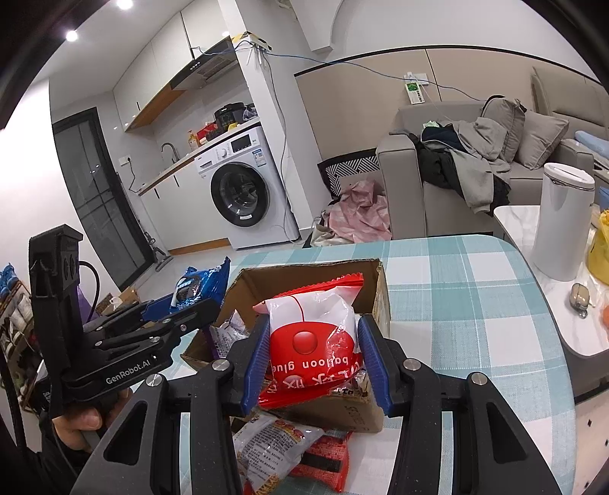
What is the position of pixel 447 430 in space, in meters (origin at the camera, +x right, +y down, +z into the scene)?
(0.138, 0.175, 0.168)

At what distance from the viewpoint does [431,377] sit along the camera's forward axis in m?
0.066

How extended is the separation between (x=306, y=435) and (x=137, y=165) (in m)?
3.368

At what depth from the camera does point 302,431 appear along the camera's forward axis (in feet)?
0.564

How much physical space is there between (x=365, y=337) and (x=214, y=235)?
94.05 inches

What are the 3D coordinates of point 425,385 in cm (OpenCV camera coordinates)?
(3.6, 4.0, 6.3)

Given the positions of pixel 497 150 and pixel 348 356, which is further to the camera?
pixel 497 150

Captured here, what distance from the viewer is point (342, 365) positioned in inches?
4.08

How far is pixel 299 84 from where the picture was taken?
1.613m

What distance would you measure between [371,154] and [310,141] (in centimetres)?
52.5

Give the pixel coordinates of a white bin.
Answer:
(563,225)

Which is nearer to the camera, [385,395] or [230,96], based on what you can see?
[385,395]

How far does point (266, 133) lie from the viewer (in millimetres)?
1440

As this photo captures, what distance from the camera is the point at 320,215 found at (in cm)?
191.2

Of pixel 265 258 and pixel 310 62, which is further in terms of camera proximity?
pixel 310 62

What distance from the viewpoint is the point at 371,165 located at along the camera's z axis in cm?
181.2

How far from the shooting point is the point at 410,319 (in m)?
0.317

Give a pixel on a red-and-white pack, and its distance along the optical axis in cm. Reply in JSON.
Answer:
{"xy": [314, 335], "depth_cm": 10.9}

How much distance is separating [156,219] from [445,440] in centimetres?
318.1
